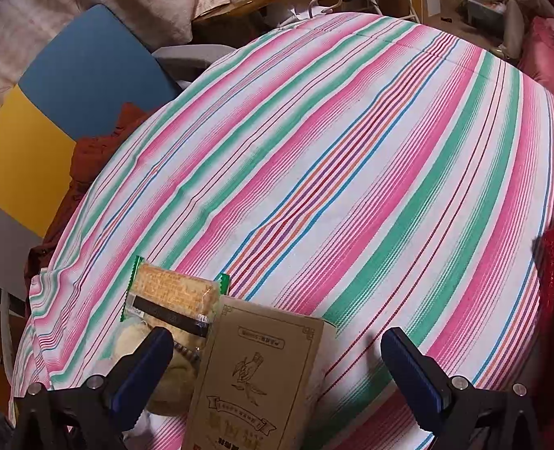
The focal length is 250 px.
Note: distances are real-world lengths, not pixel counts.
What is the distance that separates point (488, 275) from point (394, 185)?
9.1cm

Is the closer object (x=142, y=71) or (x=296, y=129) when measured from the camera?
(x=296, y=129)

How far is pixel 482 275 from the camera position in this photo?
0.114 metres

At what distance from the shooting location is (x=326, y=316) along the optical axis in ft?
0.459

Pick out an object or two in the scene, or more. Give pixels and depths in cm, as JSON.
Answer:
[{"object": "cracker packet", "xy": [171, 296], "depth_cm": 16.4}, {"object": "brown kraft box", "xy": [252, 397], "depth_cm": 8.7}]

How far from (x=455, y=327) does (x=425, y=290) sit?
0.030 metres

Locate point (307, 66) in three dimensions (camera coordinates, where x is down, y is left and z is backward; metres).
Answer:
(-0.198, -0.037, -0.264)

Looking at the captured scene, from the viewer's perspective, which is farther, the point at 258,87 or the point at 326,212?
the point at 258,87

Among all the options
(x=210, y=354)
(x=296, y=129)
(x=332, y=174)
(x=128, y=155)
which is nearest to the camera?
(x=210, y=354)

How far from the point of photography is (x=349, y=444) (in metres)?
0.098

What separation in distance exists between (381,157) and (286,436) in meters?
0.189

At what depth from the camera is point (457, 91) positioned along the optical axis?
182 millimetres

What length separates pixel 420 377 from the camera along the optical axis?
6.5 centimetres

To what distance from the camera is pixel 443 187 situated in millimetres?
148

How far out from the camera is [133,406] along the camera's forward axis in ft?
0.191

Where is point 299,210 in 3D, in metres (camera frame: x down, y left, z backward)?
(-0.010, -0.016, -0.179)

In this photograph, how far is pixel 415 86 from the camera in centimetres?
19.9

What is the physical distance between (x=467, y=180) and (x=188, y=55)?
609 mm
